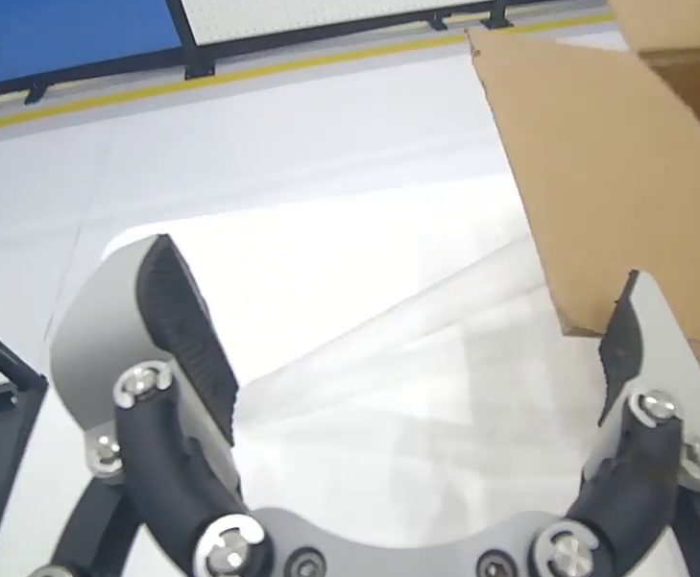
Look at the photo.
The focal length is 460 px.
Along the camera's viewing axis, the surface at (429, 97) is 68.9 in out.
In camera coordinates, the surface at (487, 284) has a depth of 14.5 in.
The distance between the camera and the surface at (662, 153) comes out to 7.5 in.
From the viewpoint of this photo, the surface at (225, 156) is 64.5 in away.
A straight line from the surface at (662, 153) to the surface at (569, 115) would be 1.8 in long.
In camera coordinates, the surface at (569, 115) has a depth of 8.2 in.
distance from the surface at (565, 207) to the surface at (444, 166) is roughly 54.0 in
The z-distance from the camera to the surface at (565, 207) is 6.5 in.
